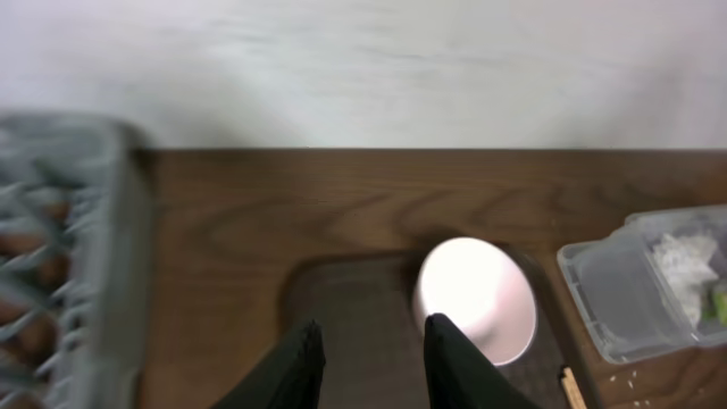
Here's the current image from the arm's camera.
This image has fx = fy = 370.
<question>Would the small white bowl at pixel x=473, y=288 be on the right or left hand side of a person looking over the camera's shoulder?
(a) right (b) left</question>
<answer>a</answer>
<question>Sliding the small white bowl at pixel x=473, y=288 straight sideways out of the frame, which way is the longer trip, left or right?
(a) right (b) left</question>
<answer>b</answer>
